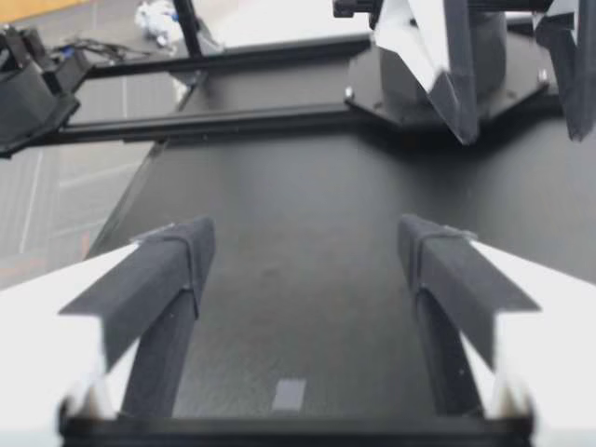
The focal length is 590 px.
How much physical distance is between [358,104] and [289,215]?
0.16 m

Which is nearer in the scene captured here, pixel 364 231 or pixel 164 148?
pixel 364 231

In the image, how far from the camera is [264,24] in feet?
2.68

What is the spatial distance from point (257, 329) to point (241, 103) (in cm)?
35.6

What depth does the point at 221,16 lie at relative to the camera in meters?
0.81

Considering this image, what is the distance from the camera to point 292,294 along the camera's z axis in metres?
0.45

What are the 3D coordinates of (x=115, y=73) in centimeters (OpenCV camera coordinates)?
(-25.1, -22.2, 82.9)

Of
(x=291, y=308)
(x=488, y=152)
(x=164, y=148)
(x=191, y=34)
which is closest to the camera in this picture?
(x=291, y=308)

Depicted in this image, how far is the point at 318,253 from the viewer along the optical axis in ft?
1.58

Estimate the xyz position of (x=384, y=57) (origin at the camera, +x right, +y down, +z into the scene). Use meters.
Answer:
(0.088, -0.173, 0.589)

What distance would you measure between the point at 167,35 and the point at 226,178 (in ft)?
7.40

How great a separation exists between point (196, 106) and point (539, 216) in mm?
426

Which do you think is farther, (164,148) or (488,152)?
(164,148)

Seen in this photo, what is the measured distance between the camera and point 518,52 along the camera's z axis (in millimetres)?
622

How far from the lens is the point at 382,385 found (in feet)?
1.24

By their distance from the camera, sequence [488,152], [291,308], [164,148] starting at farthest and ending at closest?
[164,148] > [488,152] > [291,308]

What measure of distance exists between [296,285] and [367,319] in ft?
0.22

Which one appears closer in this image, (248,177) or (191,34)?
(248,177)

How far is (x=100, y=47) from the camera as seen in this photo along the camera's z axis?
840mm

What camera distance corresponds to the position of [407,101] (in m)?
0.59

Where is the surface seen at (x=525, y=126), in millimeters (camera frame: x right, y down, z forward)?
(222, -102, 570)

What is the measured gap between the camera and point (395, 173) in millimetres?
548

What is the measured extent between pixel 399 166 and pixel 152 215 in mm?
238
